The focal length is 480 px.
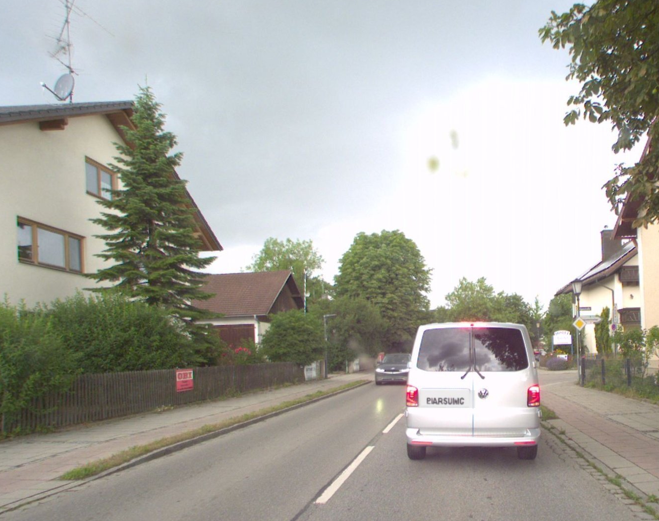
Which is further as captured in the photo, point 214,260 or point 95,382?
point 214,260

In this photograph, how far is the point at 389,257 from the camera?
5013 centimetres

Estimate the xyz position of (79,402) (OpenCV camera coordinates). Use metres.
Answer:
(-4.96, 2.95, 10.96)

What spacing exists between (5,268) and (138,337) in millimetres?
4345

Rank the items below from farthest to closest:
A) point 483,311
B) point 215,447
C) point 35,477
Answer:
point 483,311
point 215,447
point 35,477

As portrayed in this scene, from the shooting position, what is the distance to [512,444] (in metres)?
5.53

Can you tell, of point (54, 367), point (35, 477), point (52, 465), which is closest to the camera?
point (35, 477)

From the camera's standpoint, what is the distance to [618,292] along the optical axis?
3248 centimetres

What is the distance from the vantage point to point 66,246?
59.6ft

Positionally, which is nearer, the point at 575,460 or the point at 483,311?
the point at 575,460

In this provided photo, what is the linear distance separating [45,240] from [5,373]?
31.5 feet

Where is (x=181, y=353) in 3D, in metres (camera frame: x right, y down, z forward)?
(-4.16, 2.77, 15.20)

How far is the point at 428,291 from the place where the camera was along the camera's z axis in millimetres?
52017

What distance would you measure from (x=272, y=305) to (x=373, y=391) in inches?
879

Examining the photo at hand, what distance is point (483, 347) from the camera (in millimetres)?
5898

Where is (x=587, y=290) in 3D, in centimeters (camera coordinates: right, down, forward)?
(2273, 217, 3893)

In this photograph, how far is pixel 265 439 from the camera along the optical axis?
883 cm

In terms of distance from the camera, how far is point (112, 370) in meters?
13.8

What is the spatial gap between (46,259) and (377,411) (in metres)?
11.9

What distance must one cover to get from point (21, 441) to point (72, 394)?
121 centimetres

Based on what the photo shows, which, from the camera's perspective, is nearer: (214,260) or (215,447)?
(215,447)

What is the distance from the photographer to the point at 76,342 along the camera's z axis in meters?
14.0

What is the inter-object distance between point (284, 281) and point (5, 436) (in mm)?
34803
